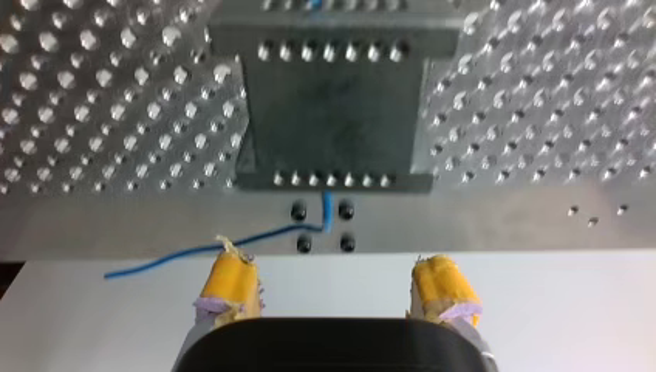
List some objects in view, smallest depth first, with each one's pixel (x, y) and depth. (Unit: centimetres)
perforated metal plate: [121, 132], 25.7 cm
blue cable: [327, 199], 28.1 cm

